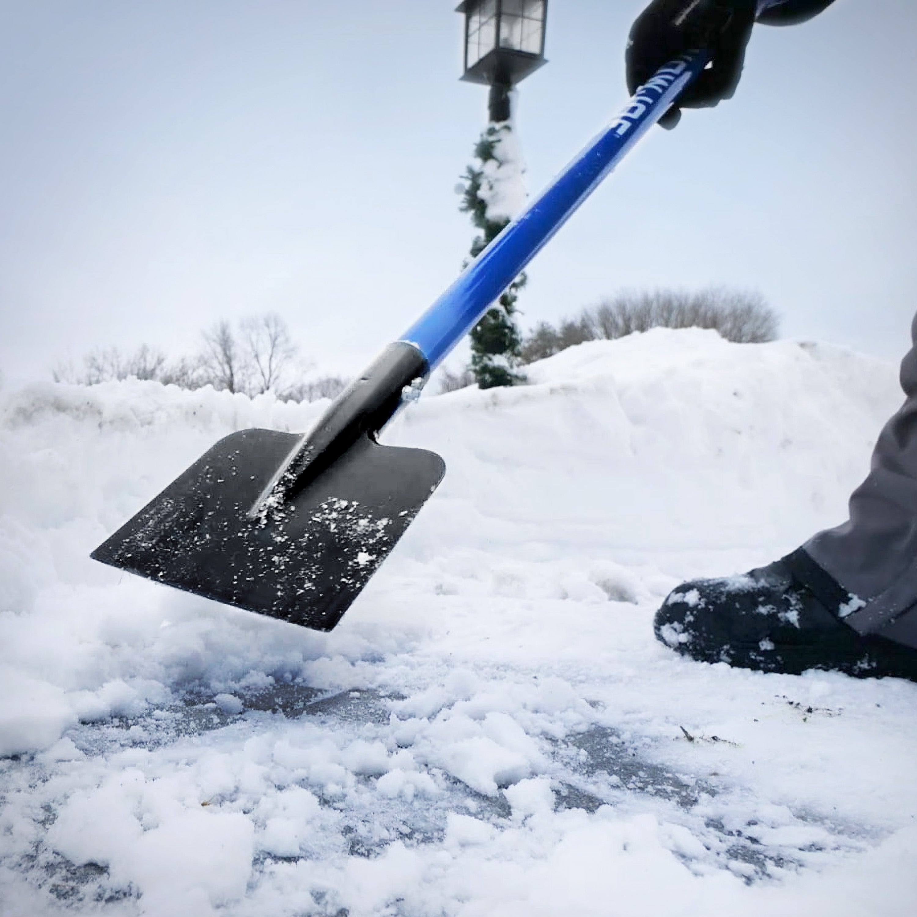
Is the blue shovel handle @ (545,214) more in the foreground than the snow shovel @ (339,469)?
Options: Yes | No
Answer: No
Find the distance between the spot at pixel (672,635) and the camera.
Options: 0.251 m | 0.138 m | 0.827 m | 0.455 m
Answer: 0.827 m
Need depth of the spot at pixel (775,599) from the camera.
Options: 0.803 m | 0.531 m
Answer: 0.803 m
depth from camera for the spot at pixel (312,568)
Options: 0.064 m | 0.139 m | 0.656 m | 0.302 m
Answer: 0.656 m
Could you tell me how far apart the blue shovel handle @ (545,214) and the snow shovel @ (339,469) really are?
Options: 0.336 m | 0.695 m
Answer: 0.336 m
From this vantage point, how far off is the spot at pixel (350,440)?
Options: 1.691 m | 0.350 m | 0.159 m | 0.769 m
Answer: 0.769 m
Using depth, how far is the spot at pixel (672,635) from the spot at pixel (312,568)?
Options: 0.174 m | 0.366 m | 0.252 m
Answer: 0.366 m
